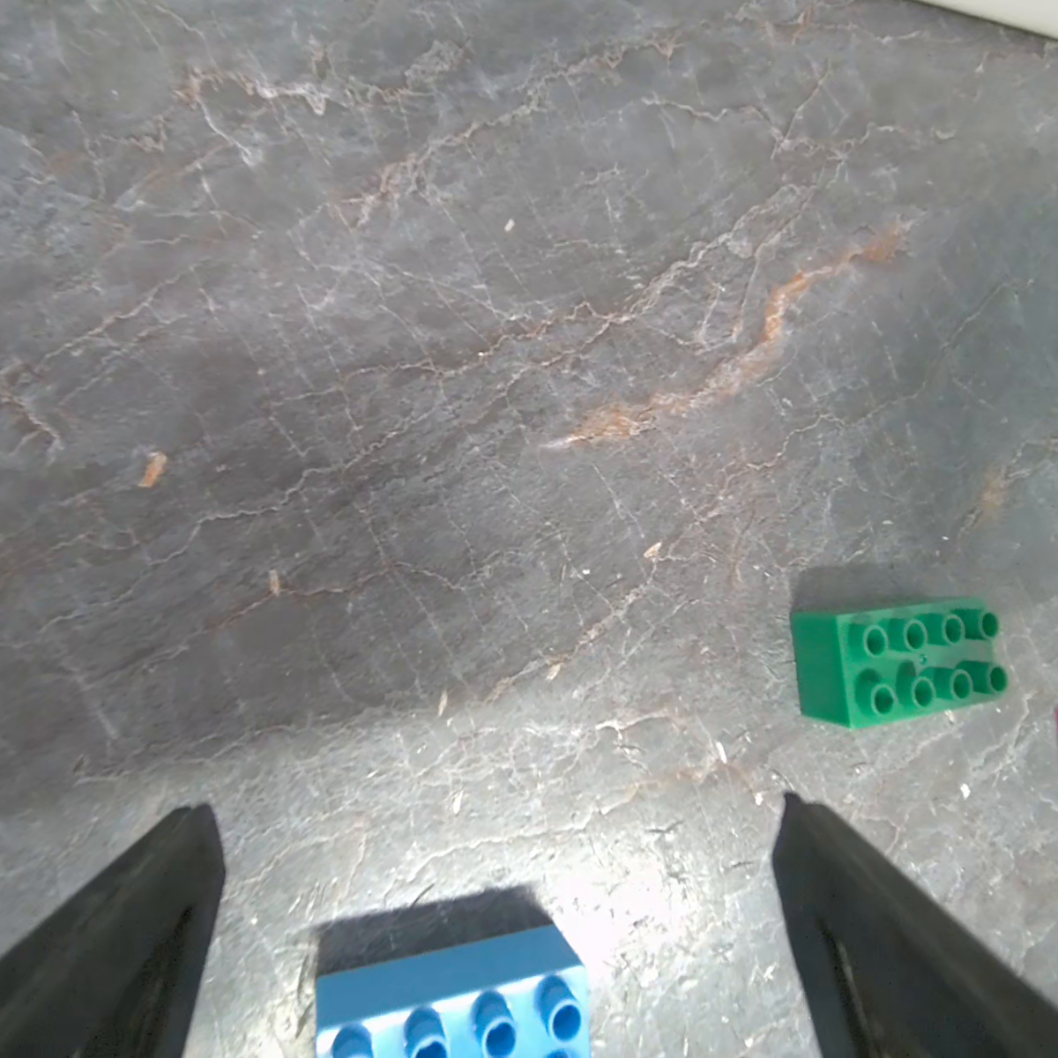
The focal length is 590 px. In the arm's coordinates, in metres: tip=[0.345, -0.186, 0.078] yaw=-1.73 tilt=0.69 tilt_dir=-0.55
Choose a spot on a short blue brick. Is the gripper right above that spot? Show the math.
Short blue brick: at (494, 997)
Going straight down, the gripper lands at: (414, 760)
Offset right in the image ≈ 0.017 m
Offset up in the image ≈ -0.047 m
Image right, in the arm's axes = (cos(yaw), sin(yaw)) = (cos(-1.73), sin(-1.73)) = (-0.159, -0.987)
Image up, in the arm's axes = (-sin(yaw), cos(yaw)) = (0.987, -0.159)
Move = offset right * image right + offset up * image up = 0.017 * (-0.159, -0.987) + (-0.047) * (0.987, -0.159) = (-0.049, -0.009) m
Target = tip + move = (0.345, -0.186) + (-0.049, -0.009) = (0.296, -0.195) m
Length of the move = sqrt((-0.049)^2 + (-0.009)^2) = 0.050 m
Lined up (within 0.02 m)? 0.050 >= 0.02, so no
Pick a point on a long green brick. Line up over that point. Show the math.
Long green brick: at (899, 663)
Going straight down, the gripper lands at: (414, 760)
Offset right in the image ≈ 0.148 m
Offset up in the image ≈ 0.021 m
Image right, in the arm's axes = (cos(yaw), sin(yaw)) = (cos(-1.73), sin(-1.73)) = (-0.159, -0.987)
Image up, in the arm's axes = (-sin(yaw), cos(yaw)) = (0.987, -0.159)
Move = offset right * image right + offset up * image up = 0.148 * (-0.159, -0.987) + 0.021 * (0.987, -0.159) = (-0.003, -0.149) m
Target = tip + move = (0.345, -0.186) + (-0.003, -0.149) = (0.342, -0.335) m
Length of the move = sqrt((-0.003)^2 + (-0.149)^2) = 0.149 m
Lined up to begin with (within 0.02 m)? 0.149 >= 0.02, so no
